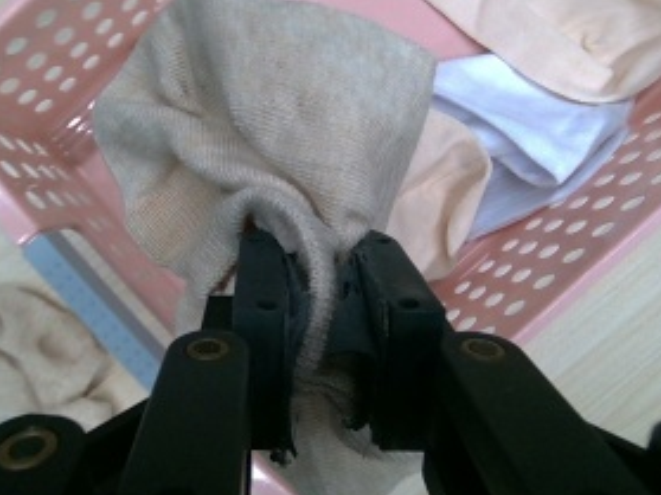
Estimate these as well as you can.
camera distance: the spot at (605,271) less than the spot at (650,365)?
yes
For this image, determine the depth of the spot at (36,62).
approx. 19.4 centimeters
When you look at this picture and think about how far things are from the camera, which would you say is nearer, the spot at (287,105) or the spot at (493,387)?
the spot at (493,387)
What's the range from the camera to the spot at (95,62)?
approx. 22.8 centimeters
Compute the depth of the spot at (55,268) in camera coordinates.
approx. 17.0 centimeters
